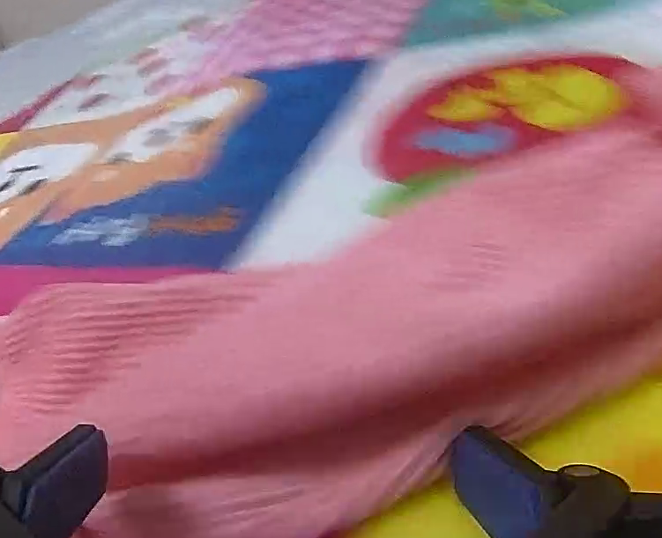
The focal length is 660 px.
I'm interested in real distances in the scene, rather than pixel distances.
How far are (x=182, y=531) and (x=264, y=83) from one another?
0.324 m

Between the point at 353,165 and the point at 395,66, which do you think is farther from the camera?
the point at 395,66

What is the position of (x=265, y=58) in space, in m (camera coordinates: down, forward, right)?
(-0.147, 0.440, -0.044)

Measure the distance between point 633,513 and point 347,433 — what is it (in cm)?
6.3

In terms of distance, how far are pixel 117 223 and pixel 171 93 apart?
0.580 feet

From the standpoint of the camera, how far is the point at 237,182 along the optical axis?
12.15 inches

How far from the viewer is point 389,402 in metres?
0.130

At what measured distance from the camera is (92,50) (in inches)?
29.17

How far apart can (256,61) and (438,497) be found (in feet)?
1.208

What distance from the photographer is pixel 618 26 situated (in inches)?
11.29

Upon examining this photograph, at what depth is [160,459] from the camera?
131 millimetres

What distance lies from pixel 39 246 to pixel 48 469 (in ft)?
0.905

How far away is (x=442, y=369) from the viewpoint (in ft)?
0.424

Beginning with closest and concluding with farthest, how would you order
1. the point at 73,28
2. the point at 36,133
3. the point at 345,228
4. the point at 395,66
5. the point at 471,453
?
the point at 471,453 → the point at 345,228 → the point at 395,66 → the point at 36,133 → the point at 73,28

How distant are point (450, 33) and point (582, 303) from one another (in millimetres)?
281

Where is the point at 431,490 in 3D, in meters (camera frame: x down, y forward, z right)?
(0.051, 0.145, 0.024)

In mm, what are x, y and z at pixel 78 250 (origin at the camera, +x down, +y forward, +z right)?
(-10, 318, -129)

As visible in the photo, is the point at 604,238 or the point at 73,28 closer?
the point at 604,238

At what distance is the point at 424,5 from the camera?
420mm

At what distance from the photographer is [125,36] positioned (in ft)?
2.372

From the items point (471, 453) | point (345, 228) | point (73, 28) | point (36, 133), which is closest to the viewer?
point (471, 453)

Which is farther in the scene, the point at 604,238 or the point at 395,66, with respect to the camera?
the point at 395,66

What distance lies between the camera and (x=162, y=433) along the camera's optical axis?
13.1 centimetres
